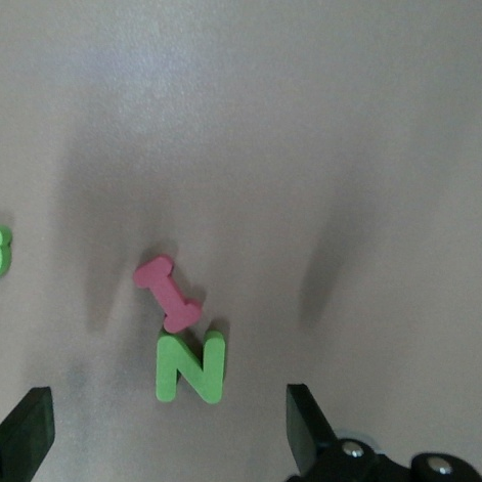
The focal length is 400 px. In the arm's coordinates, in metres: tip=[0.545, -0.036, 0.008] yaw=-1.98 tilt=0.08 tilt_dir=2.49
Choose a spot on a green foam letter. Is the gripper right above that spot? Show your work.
Green foam letter: pixel (175, 358)
Spot straight below the gripper: (171, 380)
Error right in the image ≈ 0.001 m
Error up in the image ≈ 0.010 m
Image right, in the arm's axes = (cos(yaw), sin(yaw)) = (cos(-1.98), sin(-1.98)) = (-0.398, -0.917)
Image up, in the arm's axes = (-sin(yaw), cos(yaw)) = (0.917, -0.398)
Move = error right · image right + error up · image up = 0.001 · (-0.398, -0.917) + 0.010 · (0.917, -0.398) = (0.009, -0.005) m
New position = tip + move = (0.545, -0.036) + (0.009, -0.005) = (0.554, -0.041) m
Distance to move = √(0.009² + (-0.005)²) = 0.010 m
Lined up (within 0.02 m)? 0.010 < 0.02, so yes
